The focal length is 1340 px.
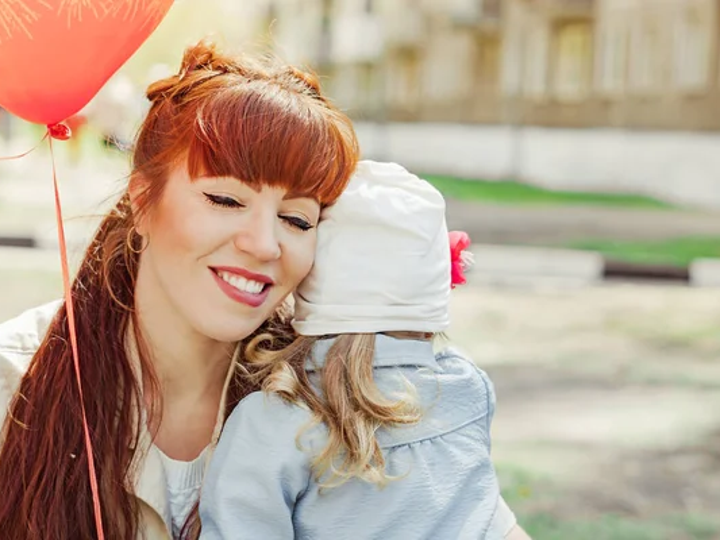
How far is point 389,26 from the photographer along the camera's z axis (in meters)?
26.1

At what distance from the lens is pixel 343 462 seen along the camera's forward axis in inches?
90.8

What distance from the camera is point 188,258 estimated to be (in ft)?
7.96

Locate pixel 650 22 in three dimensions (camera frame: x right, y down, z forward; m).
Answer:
(4.15, -3.54, 19.11)

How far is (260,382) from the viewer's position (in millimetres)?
2475

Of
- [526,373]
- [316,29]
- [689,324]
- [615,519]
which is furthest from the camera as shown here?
[316,29]

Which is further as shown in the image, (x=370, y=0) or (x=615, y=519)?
(x=370, y=0)

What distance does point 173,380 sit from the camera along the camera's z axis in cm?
261

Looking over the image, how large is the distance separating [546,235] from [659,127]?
19.6ft

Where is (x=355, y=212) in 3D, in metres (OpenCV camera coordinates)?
(-0.01, -0.11, 2.46)

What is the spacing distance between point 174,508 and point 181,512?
0.05 ft

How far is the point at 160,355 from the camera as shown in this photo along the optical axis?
8.47ft

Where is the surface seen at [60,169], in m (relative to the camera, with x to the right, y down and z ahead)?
(-3.82, -1.28, 17.12)

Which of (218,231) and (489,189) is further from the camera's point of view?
(489,189)

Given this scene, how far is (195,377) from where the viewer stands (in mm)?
2629

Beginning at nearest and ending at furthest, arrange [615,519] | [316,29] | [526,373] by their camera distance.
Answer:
[615,519]
[526,373]
[316,29]

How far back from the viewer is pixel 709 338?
8.20 meters

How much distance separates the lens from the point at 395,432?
7.82 ft

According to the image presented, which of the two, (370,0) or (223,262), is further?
(370,0)

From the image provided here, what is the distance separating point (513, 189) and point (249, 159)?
17398mm

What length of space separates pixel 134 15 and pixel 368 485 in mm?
927

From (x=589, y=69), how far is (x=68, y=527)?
1941cm

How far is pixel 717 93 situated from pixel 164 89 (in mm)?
15871
